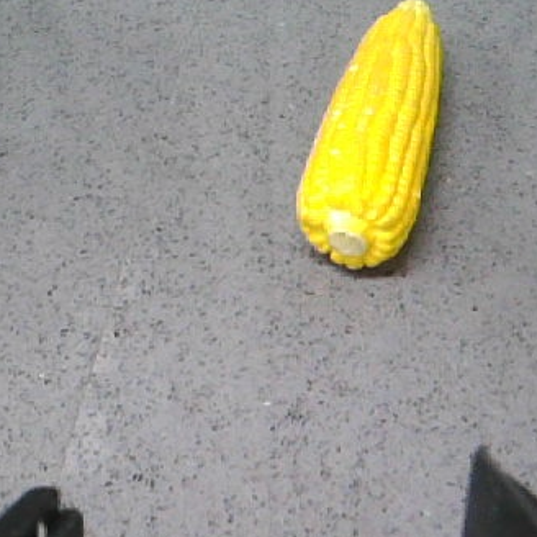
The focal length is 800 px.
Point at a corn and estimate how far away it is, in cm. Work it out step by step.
Location: (372, 149)
Opposite edges: (326, 114), (429, 148)
Span in the image = √((429 - 326)² + (148 - 114)²) = 108 px
Real span ≈ 4.8 cm
Depth = focal length × real span / span in the image = 800 × 4.8 / 108 = 35.6 cm
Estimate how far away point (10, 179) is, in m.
0.40
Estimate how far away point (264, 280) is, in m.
0.36
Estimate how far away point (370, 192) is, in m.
0.33
